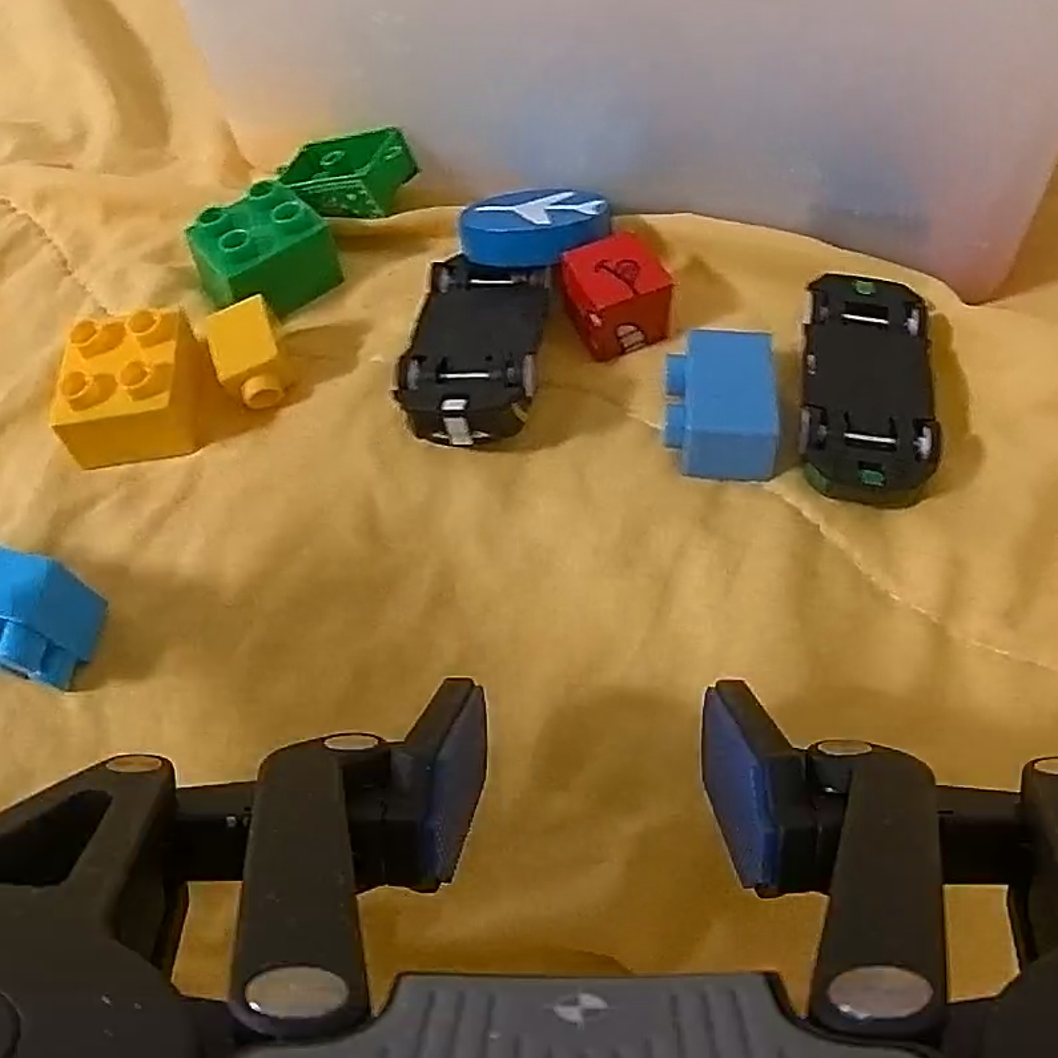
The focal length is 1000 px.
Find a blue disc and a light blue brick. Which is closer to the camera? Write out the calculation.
Blue disc: at (534, 226), depth ≈ 23.0 cm
Light blue brick: at (725, 403), depth ≈ 20.4 cm
Comparison: 20.4 < 23.0
Closer: light blue brick
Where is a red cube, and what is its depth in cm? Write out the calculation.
Location: (618, 296)
Edges: (594, 241), (642, 348)
Size in the image = √((642 - 594)² + (348 - 241)²) = 117 px
Actual size ≈ 2.8 cm
Distance = focal length · actual size / size in the image = 1000 · 2.8 / 117 = 23.9 cm
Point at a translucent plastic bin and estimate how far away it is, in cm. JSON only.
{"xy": [635, 17], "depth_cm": 20.5}
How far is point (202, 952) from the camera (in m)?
0.138
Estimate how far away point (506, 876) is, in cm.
16.1
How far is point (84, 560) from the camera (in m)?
0.202
